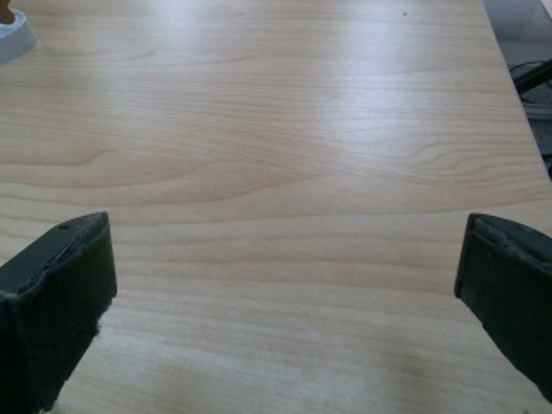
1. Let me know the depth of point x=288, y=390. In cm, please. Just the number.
10.9
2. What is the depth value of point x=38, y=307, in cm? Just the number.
6.0
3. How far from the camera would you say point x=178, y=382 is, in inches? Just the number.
4.4
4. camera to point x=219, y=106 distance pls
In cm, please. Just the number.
20.2
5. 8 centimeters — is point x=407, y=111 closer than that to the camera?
no
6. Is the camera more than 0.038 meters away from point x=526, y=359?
yes
